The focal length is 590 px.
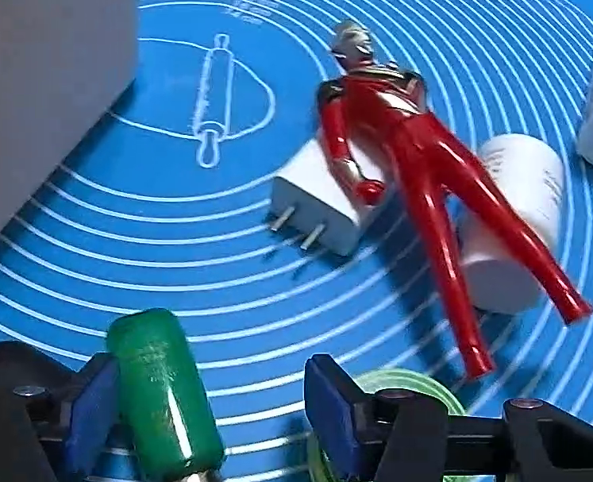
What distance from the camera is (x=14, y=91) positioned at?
168 mm

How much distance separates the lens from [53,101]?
19.3cm

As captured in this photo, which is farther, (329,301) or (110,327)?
(329,301)

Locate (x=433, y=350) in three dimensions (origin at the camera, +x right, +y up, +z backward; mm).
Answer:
(49, -38, -202)

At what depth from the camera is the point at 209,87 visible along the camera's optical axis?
265 millimetres

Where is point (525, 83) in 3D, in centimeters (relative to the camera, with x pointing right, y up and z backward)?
(12.6, 8.4, -29.7)

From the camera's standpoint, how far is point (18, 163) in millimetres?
190

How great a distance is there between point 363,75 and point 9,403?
170 mm

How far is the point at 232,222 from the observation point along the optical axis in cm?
22.3

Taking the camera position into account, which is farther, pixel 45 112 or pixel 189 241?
pixel 189 241

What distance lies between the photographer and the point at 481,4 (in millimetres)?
339

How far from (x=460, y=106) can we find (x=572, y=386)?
0.472ft

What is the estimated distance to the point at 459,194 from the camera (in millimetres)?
197

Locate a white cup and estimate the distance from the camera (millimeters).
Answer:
(533,171), 206 millimeters

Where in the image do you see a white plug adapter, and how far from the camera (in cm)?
(317, 202), 20.8 cm

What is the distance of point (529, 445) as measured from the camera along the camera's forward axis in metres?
0.080

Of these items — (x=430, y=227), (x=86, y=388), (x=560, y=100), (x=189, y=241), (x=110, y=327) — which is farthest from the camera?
(x=560, y=100)

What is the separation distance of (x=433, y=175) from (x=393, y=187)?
0.017 m

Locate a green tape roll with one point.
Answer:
(456, 400)

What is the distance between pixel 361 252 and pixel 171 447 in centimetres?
10.5
